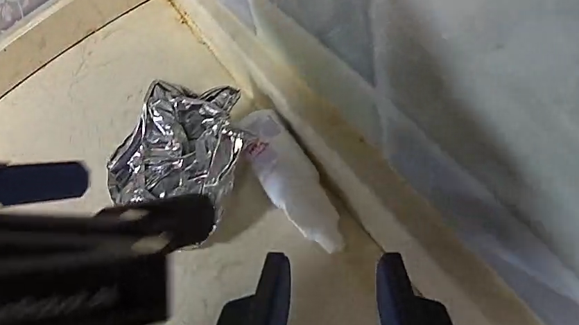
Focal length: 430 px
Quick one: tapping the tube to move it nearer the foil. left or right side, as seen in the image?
right

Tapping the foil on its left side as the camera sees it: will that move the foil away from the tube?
no

